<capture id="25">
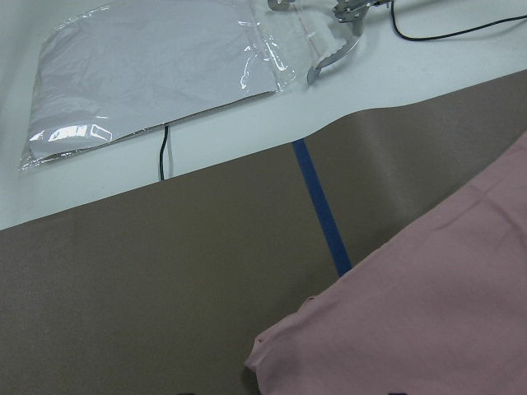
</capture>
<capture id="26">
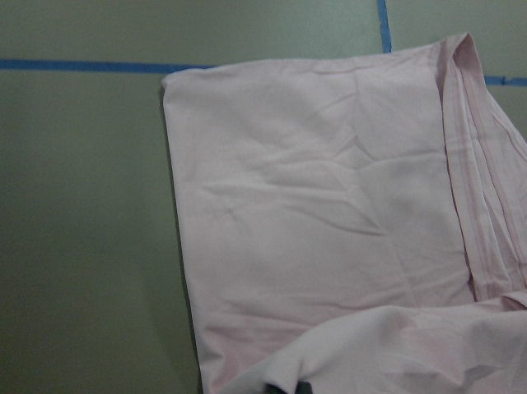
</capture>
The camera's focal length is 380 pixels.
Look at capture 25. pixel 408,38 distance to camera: 0.492 meters.
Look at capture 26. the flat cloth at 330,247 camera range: 0.344 meters.
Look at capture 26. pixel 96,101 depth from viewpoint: 0.348 meters.
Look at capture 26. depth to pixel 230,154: 0.348 meters.
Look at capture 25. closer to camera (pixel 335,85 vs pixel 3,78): Pixel 335,85.
